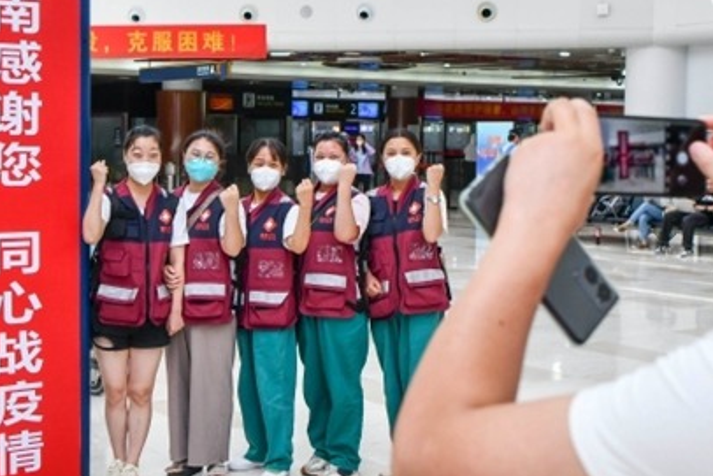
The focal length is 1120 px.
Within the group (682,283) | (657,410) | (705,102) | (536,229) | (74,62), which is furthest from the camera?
(705,102)

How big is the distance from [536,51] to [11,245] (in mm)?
13773

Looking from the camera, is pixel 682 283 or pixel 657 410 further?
pixel 682 283

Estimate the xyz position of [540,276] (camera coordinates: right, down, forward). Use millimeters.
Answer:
(132, 28, 831)

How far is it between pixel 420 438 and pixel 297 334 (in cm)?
421

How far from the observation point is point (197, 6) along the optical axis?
16.5 meters

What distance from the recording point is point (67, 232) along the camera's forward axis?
4.27 m

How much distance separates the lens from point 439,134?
2598 cm

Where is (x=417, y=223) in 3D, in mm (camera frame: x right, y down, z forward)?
(254, -60, 4843)

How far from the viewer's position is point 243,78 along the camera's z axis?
2260cm

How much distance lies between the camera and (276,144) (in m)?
4.87

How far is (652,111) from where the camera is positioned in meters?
14.9

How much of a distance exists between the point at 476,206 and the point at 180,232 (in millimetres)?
3780

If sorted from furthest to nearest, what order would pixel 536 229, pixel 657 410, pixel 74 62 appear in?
pixel 74 62 → pixel 536 229 → pixel 657 410

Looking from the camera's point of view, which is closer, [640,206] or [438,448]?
[438,448]

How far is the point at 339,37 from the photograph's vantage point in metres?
16.2

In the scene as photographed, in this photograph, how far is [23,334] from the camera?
13.8ft

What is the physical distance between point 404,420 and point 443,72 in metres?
22.3

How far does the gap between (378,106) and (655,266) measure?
37.5 feet

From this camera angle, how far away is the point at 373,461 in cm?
514

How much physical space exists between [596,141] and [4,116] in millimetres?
3505

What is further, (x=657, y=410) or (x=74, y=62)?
(x=74, y=62)

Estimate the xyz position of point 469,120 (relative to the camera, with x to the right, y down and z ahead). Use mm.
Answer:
(2629, -2767, 26723)
